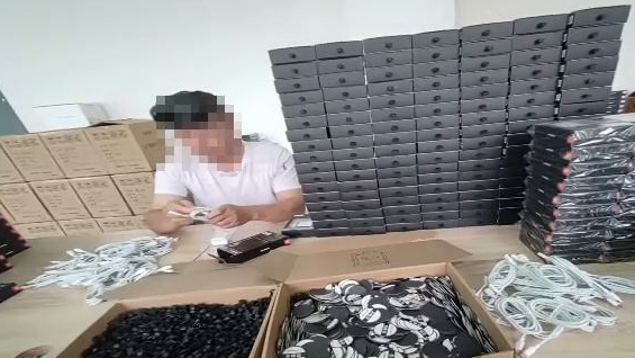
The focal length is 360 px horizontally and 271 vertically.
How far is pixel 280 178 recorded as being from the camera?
4.277 ft

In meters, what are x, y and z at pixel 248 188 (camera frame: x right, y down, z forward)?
(-0.240, 0.056, 1.356)

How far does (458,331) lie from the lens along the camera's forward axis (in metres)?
0.45

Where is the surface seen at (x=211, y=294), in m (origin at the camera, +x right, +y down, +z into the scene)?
(-0.199, 0.285, 0.654)

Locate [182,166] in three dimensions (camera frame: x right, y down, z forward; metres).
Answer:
(-0.438, -0.041, 1.299)

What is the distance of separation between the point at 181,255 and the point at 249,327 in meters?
0.54

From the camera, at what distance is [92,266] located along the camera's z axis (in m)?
0.96

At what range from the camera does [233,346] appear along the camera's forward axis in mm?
522

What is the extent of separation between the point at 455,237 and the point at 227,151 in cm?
78.3

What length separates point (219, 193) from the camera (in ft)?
4.47

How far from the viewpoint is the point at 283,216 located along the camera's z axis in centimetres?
113.6

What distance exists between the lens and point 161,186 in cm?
134.5

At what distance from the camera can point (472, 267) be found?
0.66 metres

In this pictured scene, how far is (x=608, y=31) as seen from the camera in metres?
0.70
